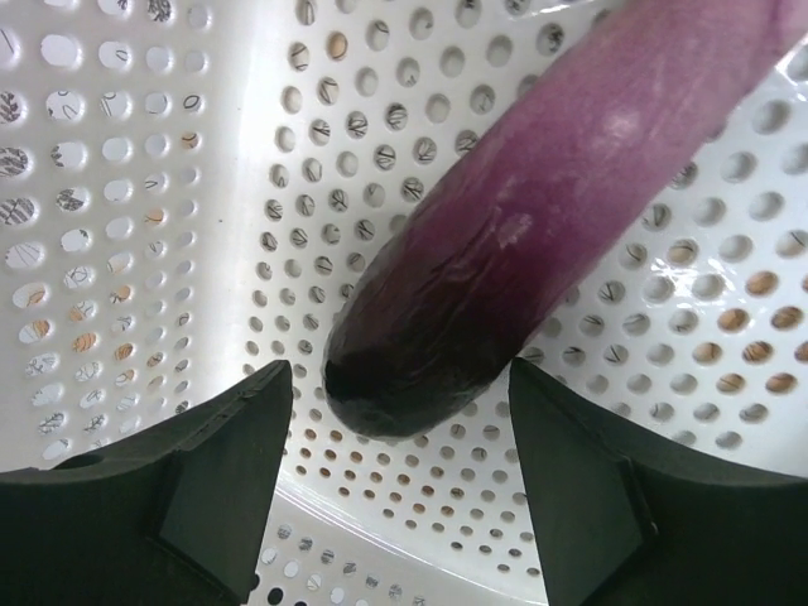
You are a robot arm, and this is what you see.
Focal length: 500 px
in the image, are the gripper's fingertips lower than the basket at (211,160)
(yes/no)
Yes.

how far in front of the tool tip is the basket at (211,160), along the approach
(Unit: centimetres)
The along-axis distance from the fingertips to the basket at (211,160) works out to 5.5 centimetres.

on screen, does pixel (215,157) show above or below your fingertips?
In the picture, pixel (215,157) is above the fingertips.

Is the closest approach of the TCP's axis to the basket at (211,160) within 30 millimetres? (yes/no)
no

